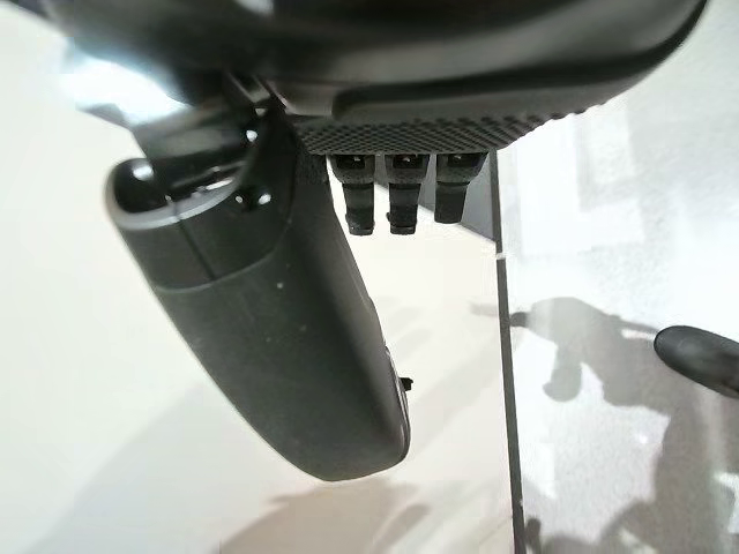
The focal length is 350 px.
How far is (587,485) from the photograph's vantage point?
0.622 metres

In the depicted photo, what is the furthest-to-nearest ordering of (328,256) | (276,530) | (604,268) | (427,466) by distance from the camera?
1. (604,268)
2. (427,466)
3. (276,530)
4. (328,256)

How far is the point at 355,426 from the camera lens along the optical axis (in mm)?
81

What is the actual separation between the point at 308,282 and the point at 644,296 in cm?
69.9

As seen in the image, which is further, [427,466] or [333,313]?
[427,466]

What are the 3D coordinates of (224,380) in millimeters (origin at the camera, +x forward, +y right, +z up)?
(67, -28, -18)

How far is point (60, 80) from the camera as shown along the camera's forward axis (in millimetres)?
214

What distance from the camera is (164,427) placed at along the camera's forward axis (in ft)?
0.750

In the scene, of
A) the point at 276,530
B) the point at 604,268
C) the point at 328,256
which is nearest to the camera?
the point at 328,256

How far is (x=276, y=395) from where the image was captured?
0.071 metres

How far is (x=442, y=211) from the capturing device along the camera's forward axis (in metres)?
0.188

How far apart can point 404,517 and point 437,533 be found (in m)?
0.074

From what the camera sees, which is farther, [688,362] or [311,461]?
[688,362]

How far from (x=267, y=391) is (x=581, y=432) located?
0.736 meters

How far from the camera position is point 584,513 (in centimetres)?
61.9

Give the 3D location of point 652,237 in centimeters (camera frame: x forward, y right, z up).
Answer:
(57.4, 46.9, 8.4)

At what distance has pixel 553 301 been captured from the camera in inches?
26.56

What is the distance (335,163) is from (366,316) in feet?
0.224

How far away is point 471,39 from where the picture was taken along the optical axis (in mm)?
48

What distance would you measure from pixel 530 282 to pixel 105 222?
0.693 m

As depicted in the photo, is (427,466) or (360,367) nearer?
(360,367)

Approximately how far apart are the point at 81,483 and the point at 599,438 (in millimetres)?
727

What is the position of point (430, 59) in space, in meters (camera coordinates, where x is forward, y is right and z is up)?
(0.050, 0.009, 0.033)
